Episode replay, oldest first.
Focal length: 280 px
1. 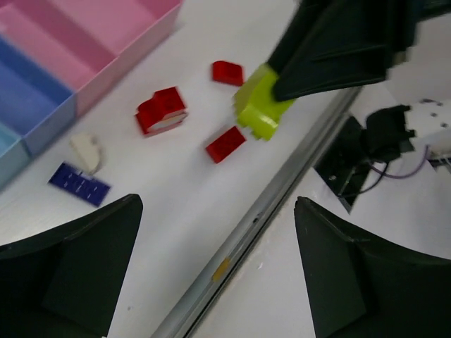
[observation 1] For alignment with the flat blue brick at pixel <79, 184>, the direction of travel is left.
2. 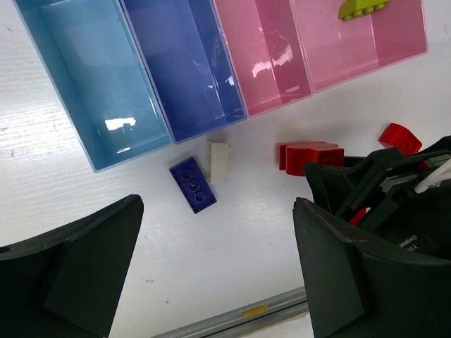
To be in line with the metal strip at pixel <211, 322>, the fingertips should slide 1.3 cm left.
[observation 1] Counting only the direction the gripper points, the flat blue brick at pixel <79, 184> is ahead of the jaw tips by 11.9 cm.
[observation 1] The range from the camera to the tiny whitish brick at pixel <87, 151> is 33.3 cm.
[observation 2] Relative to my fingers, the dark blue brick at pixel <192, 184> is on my left.
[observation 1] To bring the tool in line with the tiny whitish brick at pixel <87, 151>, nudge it left.
